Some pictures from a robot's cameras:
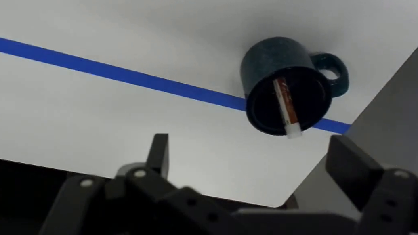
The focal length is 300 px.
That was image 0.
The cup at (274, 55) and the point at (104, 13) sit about 220 millimeters from each other.
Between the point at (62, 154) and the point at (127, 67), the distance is 233 millimeters.
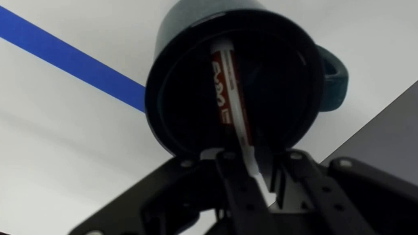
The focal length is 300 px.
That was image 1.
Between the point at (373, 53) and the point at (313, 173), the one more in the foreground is the point at (313, 173).
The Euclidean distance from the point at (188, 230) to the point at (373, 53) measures 276 millimeters.
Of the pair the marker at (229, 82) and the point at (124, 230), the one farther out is the marker at (229, 82).
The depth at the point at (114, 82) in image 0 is 435 millimeters.
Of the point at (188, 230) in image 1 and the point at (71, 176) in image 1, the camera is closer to the point at (71, 176) in image 1.
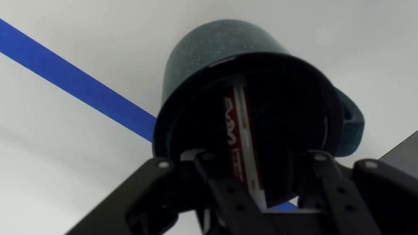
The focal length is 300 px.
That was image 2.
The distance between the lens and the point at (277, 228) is 90 millimeters.
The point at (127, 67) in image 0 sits 420 millimeters from the camera.
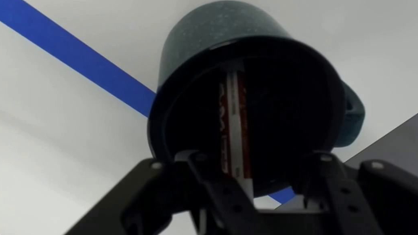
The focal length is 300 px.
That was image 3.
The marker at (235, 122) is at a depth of 159 millimeters.
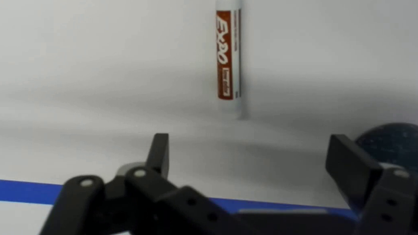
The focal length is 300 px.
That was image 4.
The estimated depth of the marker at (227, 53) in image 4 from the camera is 212 millimeters.
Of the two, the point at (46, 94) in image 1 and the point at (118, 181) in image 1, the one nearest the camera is the point at (46, 94) in image 1.
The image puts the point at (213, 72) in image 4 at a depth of 226 millimeters.
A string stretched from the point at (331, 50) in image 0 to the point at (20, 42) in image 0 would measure 424 millimeters.
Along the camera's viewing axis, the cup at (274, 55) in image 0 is 364 millimeters out.
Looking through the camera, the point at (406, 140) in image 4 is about 234 millimeters away.
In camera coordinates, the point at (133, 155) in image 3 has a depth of 272 millimeters.
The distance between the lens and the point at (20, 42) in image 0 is 385 millimeters.
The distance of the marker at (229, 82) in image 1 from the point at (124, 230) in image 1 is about 106 millimeters.
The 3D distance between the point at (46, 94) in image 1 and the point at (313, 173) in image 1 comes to 228 millimeters.
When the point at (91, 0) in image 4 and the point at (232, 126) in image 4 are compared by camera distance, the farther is the point at (232, 126) in image 4.
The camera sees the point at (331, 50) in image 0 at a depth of 417 millimeters.
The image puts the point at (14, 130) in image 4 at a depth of 227 millimeters.
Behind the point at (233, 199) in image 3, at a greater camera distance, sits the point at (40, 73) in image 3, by 125 millimeters.
